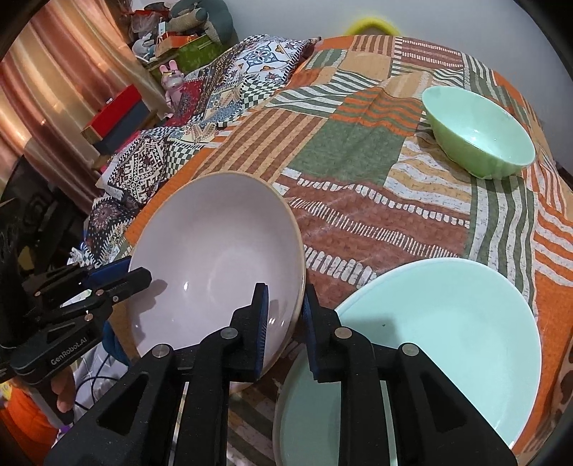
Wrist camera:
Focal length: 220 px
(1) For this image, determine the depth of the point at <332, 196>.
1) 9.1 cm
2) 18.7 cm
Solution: 2)
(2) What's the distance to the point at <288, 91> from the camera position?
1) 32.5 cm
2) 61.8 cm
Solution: 1)
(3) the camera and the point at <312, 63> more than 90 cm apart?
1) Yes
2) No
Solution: 2)
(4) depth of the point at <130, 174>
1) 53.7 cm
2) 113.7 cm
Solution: 1)
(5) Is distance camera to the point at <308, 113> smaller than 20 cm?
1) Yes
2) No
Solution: 2)
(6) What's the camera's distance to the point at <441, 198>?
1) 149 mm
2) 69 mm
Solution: 1)
